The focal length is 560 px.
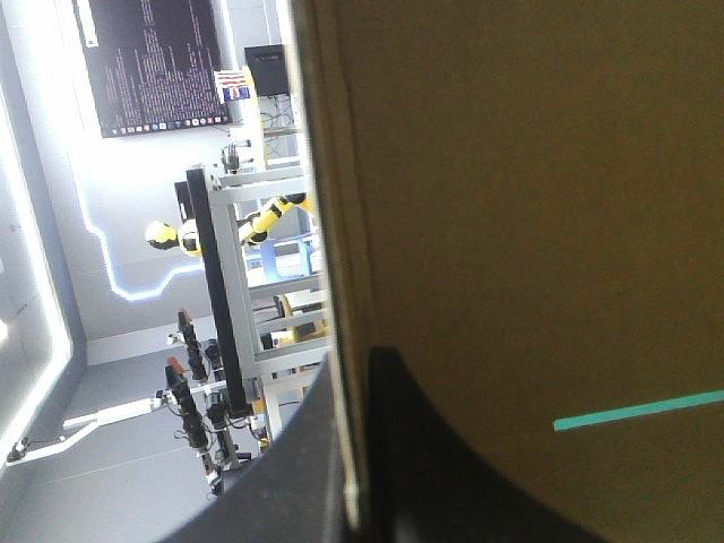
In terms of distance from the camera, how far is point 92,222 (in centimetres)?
495.2

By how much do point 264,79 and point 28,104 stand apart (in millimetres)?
2152

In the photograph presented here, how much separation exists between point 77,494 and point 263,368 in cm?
246.6

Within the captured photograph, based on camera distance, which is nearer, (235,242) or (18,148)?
(235,242)

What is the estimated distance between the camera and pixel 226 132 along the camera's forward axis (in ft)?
16.667

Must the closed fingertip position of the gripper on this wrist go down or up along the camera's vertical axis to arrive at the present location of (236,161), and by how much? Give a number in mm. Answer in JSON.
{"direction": "up", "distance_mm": 740}

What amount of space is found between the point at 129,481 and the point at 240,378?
234.8 cm

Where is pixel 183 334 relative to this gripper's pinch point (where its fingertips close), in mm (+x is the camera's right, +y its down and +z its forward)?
(-701, 334, 2140)

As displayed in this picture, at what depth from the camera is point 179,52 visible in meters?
4.869

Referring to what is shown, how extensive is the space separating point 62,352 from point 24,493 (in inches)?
58.48

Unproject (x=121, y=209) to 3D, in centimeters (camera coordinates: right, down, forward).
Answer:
(-209.1, -30.1, 499.0)

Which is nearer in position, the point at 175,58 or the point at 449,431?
the point at 449,431

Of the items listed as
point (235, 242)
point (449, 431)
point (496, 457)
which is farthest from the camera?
point (235, 242)

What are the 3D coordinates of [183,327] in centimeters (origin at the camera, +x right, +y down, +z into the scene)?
(-70.6, 34.1, 228.2)

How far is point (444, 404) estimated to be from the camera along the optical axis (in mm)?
144

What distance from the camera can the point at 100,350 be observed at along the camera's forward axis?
512.6 cm

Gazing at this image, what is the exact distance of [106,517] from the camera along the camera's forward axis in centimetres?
330.2

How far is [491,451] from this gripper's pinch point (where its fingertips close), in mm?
50

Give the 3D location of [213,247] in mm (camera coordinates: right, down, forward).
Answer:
(-448, 11, 1738)

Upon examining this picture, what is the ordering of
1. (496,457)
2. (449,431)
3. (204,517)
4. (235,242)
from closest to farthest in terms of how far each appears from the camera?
1. (204,517)
2. (449,431)
3. (496,457)
4. (235,242)

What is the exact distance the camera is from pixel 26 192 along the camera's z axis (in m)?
4.537

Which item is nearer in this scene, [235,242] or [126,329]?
[235,242]

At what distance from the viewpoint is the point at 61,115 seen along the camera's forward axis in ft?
15.581

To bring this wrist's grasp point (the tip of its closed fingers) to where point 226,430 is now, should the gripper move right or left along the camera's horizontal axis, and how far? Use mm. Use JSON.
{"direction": "left", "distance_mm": 418}

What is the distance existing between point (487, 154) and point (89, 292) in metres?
5.508

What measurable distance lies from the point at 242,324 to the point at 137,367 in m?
3.752

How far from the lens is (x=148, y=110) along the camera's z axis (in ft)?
16.090
